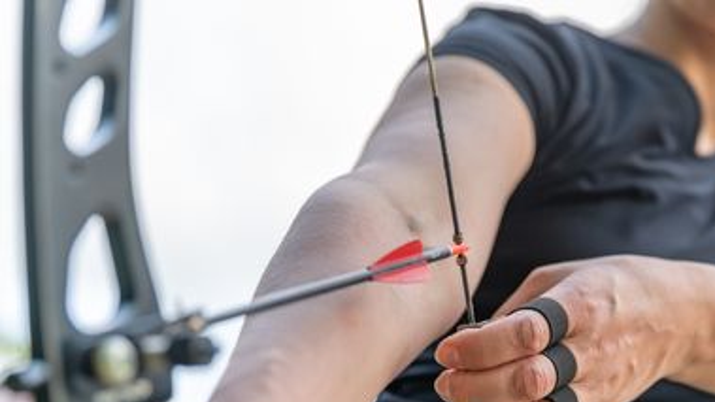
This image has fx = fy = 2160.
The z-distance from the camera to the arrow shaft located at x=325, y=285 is 1.27 metres.
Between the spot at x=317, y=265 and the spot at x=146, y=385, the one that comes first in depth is the spot at x=146, y=385.
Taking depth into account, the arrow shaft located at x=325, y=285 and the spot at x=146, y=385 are 0.14 metres apart.
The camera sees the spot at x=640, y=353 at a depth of 1.55 metres.
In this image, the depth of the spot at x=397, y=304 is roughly 1.47 metres.
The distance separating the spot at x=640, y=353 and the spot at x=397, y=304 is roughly 0.19 metres.
